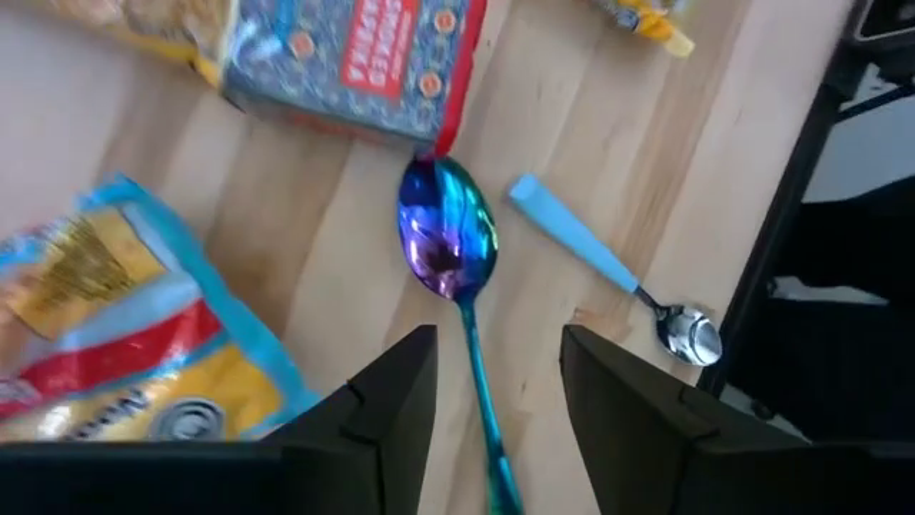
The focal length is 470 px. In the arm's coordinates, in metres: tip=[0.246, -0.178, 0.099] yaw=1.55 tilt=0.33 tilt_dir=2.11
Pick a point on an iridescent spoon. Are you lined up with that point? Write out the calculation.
Iridescent spoon: pixel (446, 246)
Going straight down, the gripper lands at: (425, 269)
Offset right in the image ≈ 0.008 m
Offset up in the image ≈ 0.010 m
Image right, in the arm's axes = (cos(yaw), sin(yaw)) = (cos(1.55), sin(1.55)) = (0.021, 1.000)
Image up, in the arm's axes = (-sin(yaw), cos(yaw)) = (-1.000, 0.021)
Move = offset right × image right + offset up × image up = 0.008 × (0.021, 1.000) + 0.010 × (-1.000, 0.021) = (-0.010, 0.008) m
New position = tip + move = (0.246, -0.178) + (-0.010, 0.008) = (0.236, -0.170) m
Distance to move = √((-0.010)² + 0.008²) = 0.013 m
Lined up (within 0.02 m)? 0.013 < 0.02, so yes
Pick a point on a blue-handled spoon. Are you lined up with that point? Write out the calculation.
Blue-handled spoon: pixel (601, 265)
Going straight down, the gripper lands at: (425, 269)
Offset right in the image ≈ 0.092 m
Offset up in the image ≈ -0.004 m
Image right, in the arm's axes = (cos(yaw), sin(yaw)) = (cos(1.55), sin(1.55)) = (0.021, 1.000)
Image up, in the arm's axes = (-sin(yaw), cos(yaw)) = (-1.000, 0.021)
Move = offset right × image right + offset up × image up = 0.092 × (0.021, 1.000) + (-0.004) × (-1.000, 0.021) = (0.006, 0.092) m
New position = tip + move = (0.246, -0.178) + (0.006, 0.092) = (0.252, -0.086) m
Distance to move = √(0.006² + 0.092²) = 0.092 m
Lined up (within 0.02 m)? 0.092 ≥ 0.02, so no
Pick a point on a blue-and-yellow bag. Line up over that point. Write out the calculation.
Blue-and-yellow bag: pixel (116, 329)
Going straight down, the gripper lands at: (425, 269)
Offset right in the image ≈ -0.109 m
Offset up in the image ≈ -0.010 m
Image right, in the arm's axes = (cos(yaw), sin(yaw)) = (cos(1.55), sin(1.55)) = (0.021, 1.000)
Image up, in the arm's axes = (-sin(yaw), cos(yaw)) = (-1.000, 0.021)
Move = offset right × image right + offset up × image up = -0.109 × (0.021, 1.000) + (-0.010) × (-1.000, 0.021) = (0.008, -0.109) m
New position = tip + move = (0.246, -0.178) + (0.008, -0.109) = (0.254, -0.287) m
Distance to move = √(0.008² + (-0.109)²) = 0.109 m
Already lined up (within 0.02 m)? 0.109 ≥ 0.02, so no
